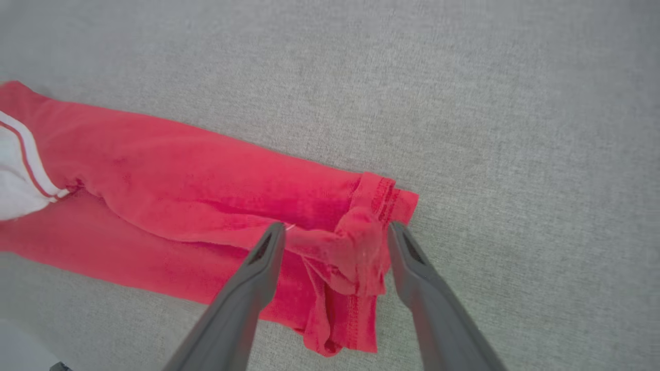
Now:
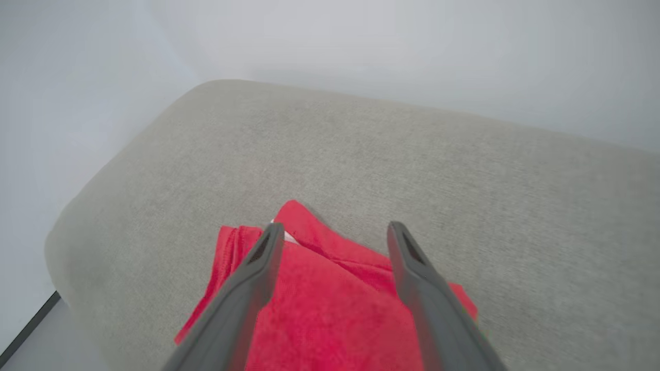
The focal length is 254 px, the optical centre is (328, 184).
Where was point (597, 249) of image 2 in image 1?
[465, 59]
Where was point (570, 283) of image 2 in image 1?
[433, 100]
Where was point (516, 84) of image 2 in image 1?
out of view
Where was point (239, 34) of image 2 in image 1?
out of view
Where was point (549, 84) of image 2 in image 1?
out of view
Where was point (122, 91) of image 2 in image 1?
out of view
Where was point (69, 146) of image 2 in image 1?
out of view
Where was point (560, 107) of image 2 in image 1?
out of view
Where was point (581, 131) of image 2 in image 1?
out of view
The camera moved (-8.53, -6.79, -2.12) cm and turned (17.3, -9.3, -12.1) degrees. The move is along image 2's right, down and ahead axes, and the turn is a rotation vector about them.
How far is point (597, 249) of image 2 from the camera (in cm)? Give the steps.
Same point in image 1: (465, 59)
Lens distortion: too large to triangulate
Depth by eye ≈ 21.0 cm
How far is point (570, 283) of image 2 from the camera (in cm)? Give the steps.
Same point in image 1: (433, 100)
Lens distortion: too large to triangulate
Depth by eye ≈ 20.0 cm
